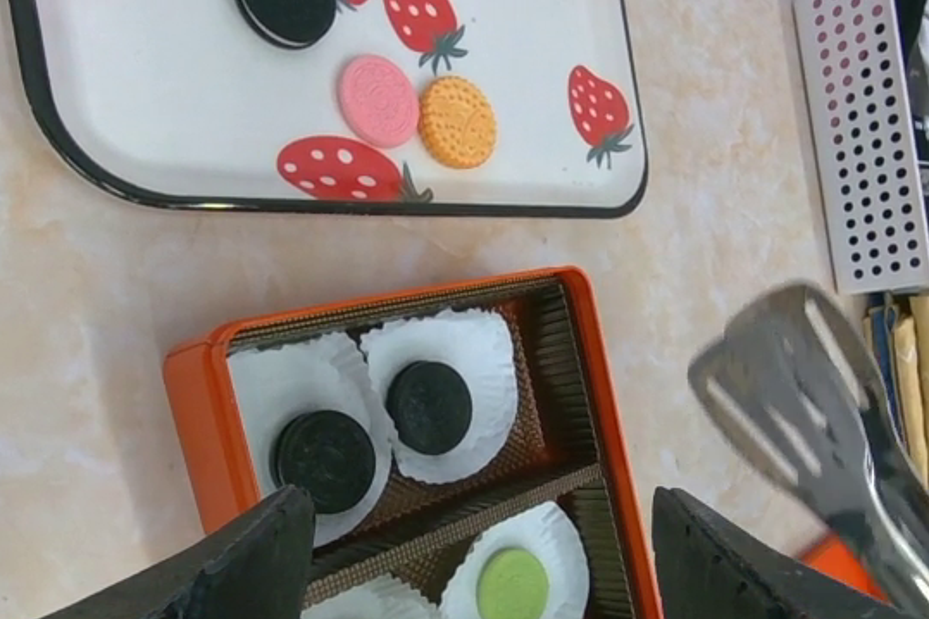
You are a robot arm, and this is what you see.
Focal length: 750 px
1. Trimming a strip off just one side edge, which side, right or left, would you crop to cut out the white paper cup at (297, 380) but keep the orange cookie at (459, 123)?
Left.
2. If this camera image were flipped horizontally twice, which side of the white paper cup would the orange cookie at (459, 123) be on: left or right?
Right.
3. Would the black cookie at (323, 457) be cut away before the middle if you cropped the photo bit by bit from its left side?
Yes.
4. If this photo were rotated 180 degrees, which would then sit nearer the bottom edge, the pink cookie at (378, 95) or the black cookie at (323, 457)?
The pink cookie.
